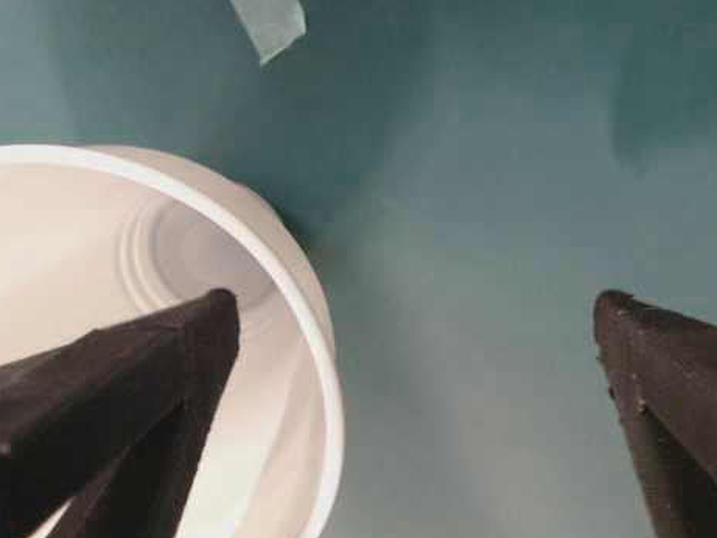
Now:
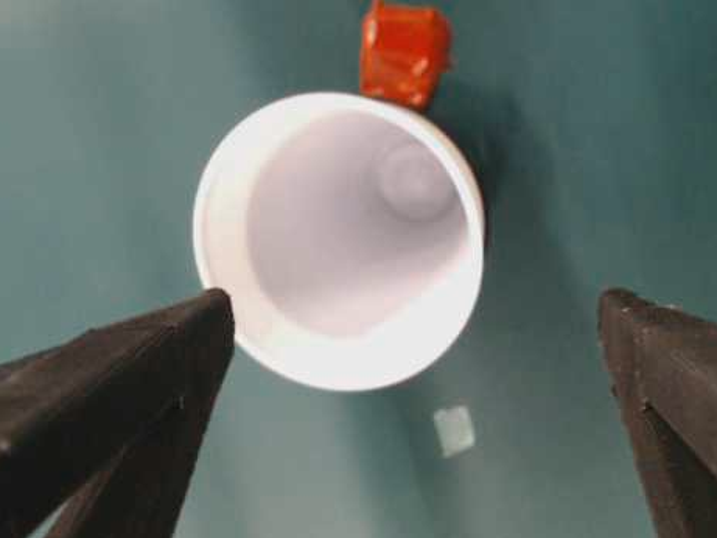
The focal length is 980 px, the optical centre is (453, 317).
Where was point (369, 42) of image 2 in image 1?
out of view
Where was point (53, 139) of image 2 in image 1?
out of view
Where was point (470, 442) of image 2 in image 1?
[309, 15]
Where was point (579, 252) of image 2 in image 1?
out of view
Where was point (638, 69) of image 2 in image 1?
out of view
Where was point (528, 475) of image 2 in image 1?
[427, 59]
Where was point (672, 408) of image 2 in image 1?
on the gripper
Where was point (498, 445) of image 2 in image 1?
[361, 11]
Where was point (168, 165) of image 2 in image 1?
out of view
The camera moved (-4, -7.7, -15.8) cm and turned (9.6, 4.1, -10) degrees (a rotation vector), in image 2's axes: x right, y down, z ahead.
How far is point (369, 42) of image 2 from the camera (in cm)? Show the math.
In image 1: out of view, so can't triangulate
Estimated depth: about 26.3 cm
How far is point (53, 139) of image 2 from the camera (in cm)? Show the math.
In image 1: out of view, so can't triangulate
Estimated depth: about 33.6 cm
